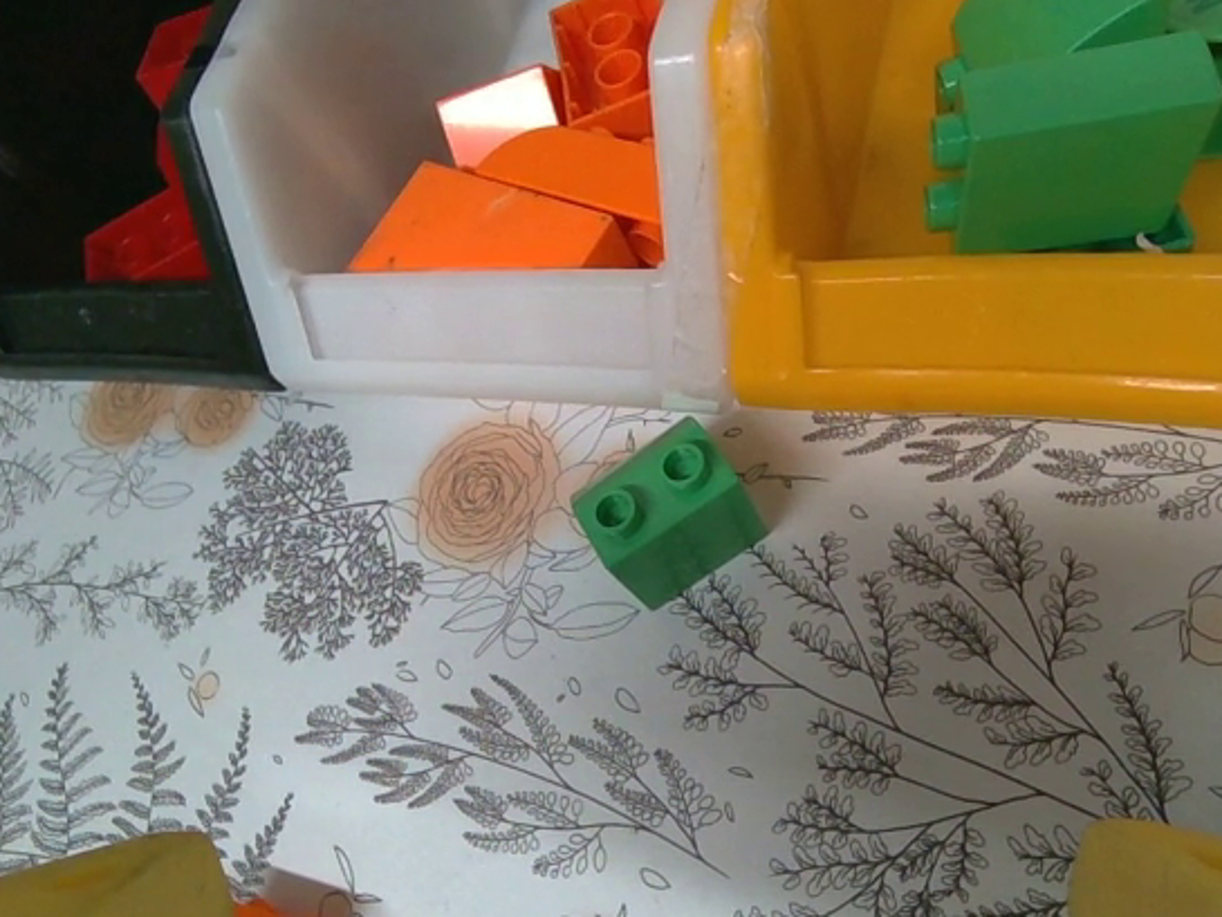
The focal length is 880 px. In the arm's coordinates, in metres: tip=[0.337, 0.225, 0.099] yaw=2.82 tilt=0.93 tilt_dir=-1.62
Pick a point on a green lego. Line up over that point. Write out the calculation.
Green lego: at (669, 514)
Where the gripper would land: (797, 902)
Offset right in the picture ≈ -0.013 m
Offset up in the picture ≈ 0.070 m
Picture right, in the arm's axes = (cos(yaw), sin(yaw)) = (cos(2.82), sin(2.82)) = (-0.949, 0.316)
Picture up, in the arm's axes = (-sin(yaw), cos(yaw)) = (-0.316, -0.949)
Move = offset right × picture right + offset up × picture up = -0.013 × (-0.949, 0.316) + 0.070 × (-0.316, -0.949) = (-0.010, -0.071) m
New position = tip + move = (0.337, 0.225) + (-0.010, -0.071) = (0.327, 0.154) m
Distance to move = √((-0.010)² + (-0.071)²) = 0.072 m
Lined up before the move (within 0.02 m)? 0.072 ≥ 0.02, so no
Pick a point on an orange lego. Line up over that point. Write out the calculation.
Orange lego: at (456, 220)
Where the gripper would land: (797, 902)
Offset right in the picture ≈ -0.062 m
Offset up in the picture ≈ 0.154 m
Picture right, in the arm's axes = (cos(yaw), sin(yaw)) = (cos(2.82), sin(2.82)) = (-0.949, 0.316)
Picture up, in the arm's axes = (-sin(yaw), cos(yaw)) = (-0.316, -0.949)
Move = offset right × picture right + offset up × picture up = -0.062 × (-0.949, 0.316) + 0.154 × (-0.316, -0.949) = (0.010, -0.166) m
New position = tip + move = (0.337, 0.225) + (0.010, -0.166) = (0.347, 0.059) m
Distance to move = √(0.010² + (-0.166)²) = 0.166 m
Lined up before the move (within 0.02 m)? 0.166 ≥ 0.02, so no
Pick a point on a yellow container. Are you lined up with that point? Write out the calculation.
Yellow container: at (853, 306)
Where the gripper would land: (797, 902)
Offset right in the picture ≈ 0.028 m
Offset up in the picture ≈ 0.097 m
Picture right, in the arm's axes = (cos(yaw), sin(yaw)) = (cos(2.82), sin(2.82)) = (-0.949, 0.316)
Picture up, in the arm's axes = (-sin(yaw), cos(yaw)) = (-0.316, -0.949)
Move = offset right × picture right + offset up × picture up = 0.028 × (-0.949, 0.316) + 0.097 × (-0.316, -0.949) = (-0.057, -0.083) m
New position = tip + move = (0.337, 0.225) + (-0.057, -0.083) = (0.280, 0.142) m
Distance to move = √((-0.057)² + (-0.083)²) = 0.101 m
Lined up (within 0.02 m)? 0.101 ≥ 0.02, so no
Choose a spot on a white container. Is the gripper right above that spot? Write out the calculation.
White container: at (315, 99)
Where the gripper would land: (797, 902)
Offset right in the picture ≈ -0.088 m
Offset up in the picture ≈ 0.178 m
Picture right, in the arm's axes = (cos(yaw), sin(yaw)) = (cos(2.82), sin(2.82)) = (-0.949, 0.316)
Picture up, in the arm's axes = (-sin(yaw), cos(yaw)) = (-0.316, -0.949)
Move = offset right × picture right + offset up × picture up = -0.088 × (-0.949, 0.316) + 0.178 × (-0.316, -0.949) = (0.027, -0.197) m
New position = tip + move = (0.337, 0.225) + (0.027, -0.197) = (0.364, 0.028) m
Distance to move = √(0.027² + (-0.197)²) = 0.199 m
Lined up (within 0.02 m)? 0.199 ≥ 0.02, so no
